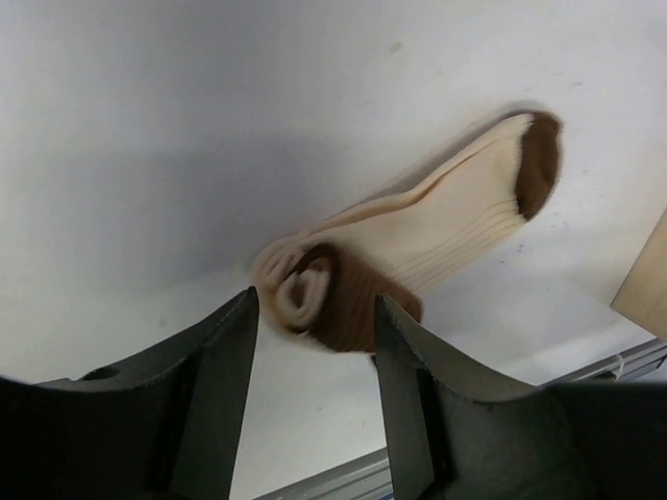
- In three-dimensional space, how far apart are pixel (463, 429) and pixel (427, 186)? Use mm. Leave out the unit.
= 156
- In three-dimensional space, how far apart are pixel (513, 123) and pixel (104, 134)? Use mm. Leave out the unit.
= 178
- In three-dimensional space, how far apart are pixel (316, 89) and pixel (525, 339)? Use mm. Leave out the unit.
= 297
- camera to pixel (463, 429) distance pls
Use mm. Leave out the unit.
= 50
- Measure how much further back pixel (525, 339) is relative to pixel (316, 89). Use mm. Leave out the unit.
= 202
